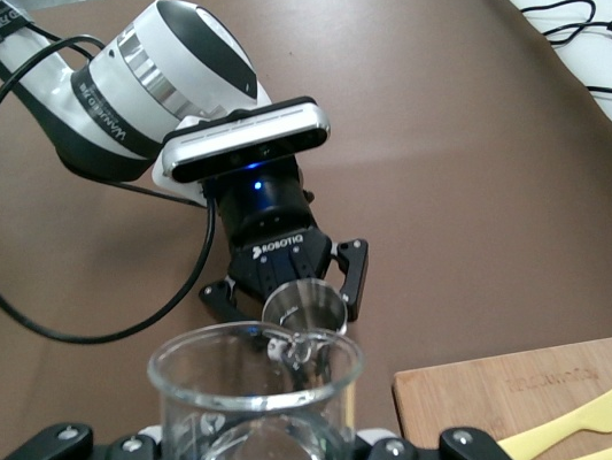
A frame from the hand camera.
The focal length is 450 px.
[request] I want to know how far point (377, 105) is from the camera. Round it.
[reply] About 25 inches.
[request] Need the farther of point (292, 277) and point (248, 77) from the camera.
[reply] Point (248, 77).
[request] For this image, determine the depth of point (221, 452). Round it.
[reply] About 4 inches.
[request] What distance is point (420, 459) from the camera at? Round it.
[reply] About 4 inches.
